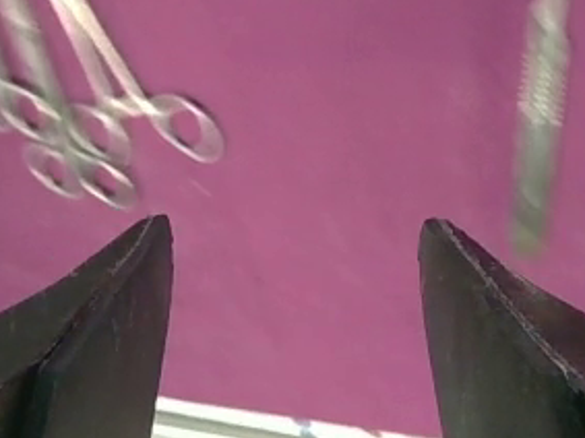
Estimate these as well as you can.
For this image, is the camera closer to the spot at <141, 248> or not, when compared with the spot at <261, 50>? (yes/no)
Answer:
yes
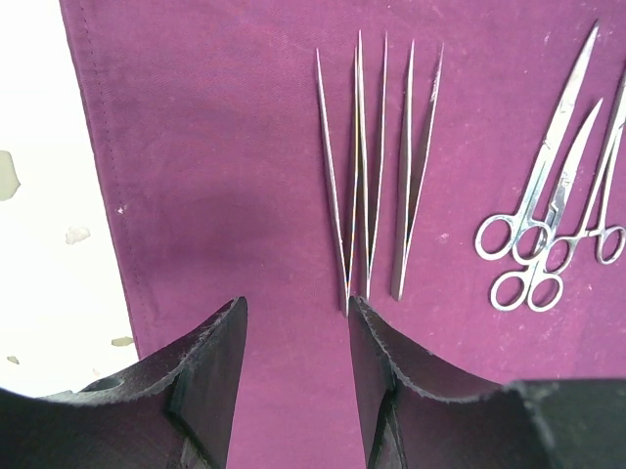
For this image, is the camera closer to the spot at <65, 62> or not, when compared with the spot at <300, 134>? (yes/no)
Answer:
yes
